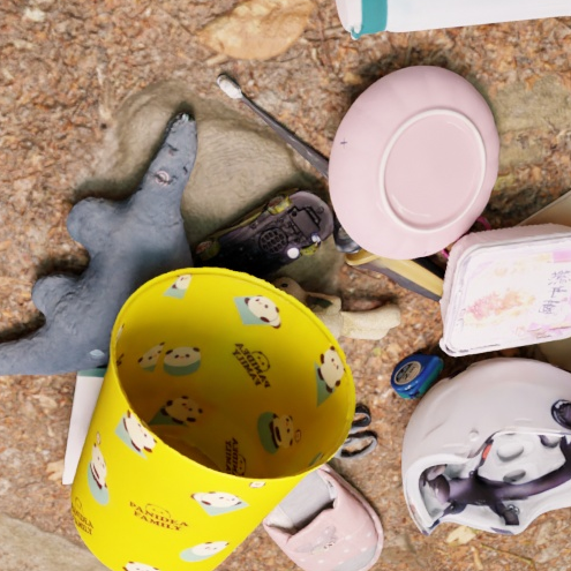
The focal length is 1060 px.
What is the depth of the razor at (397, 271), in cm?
110.2
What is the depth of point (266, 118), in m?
1.031
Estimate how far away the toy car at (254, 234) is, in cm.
107.3
